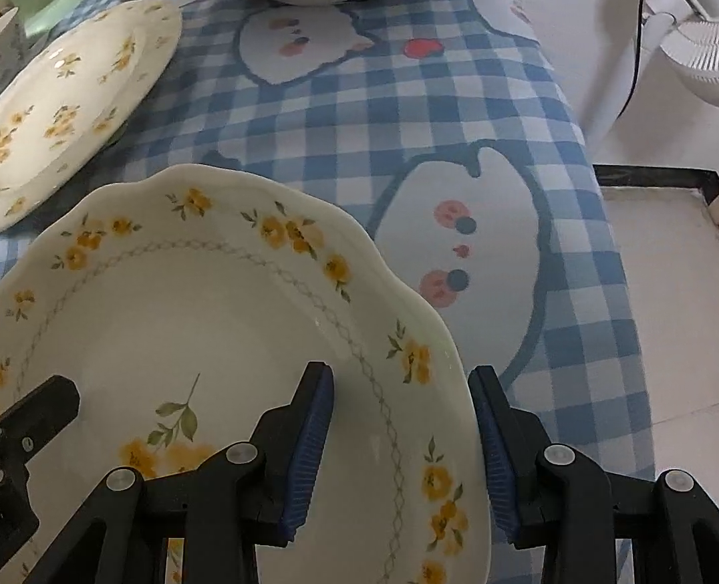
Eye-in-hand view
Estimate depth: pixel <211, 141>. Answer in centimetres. 18.8 centimetres
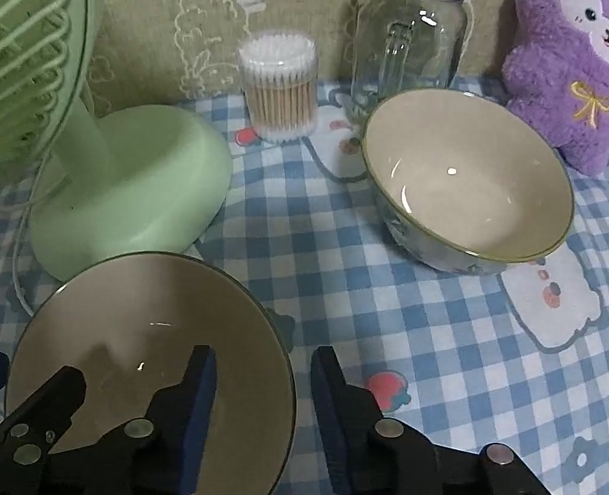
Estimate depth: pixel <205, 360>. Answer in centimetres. 10.4 centimetres
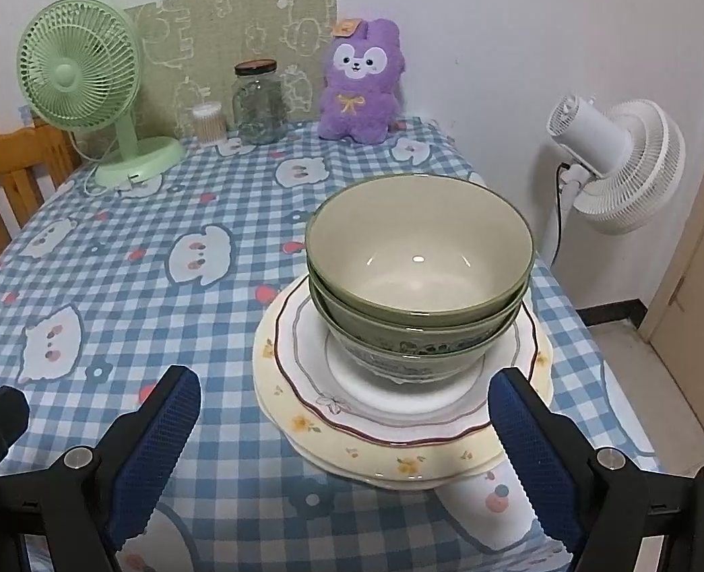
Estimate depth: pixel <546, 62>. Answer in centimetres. 69.8 centimetres
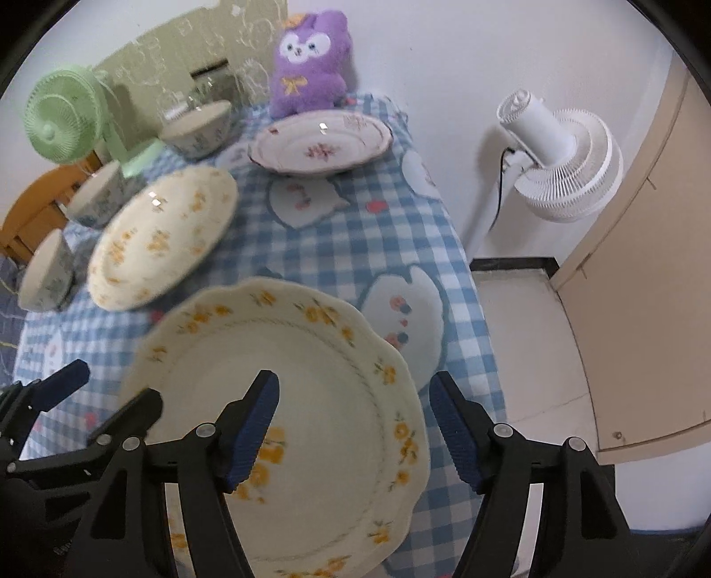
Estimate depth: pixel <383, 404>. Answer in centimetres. 15.4 centimetres
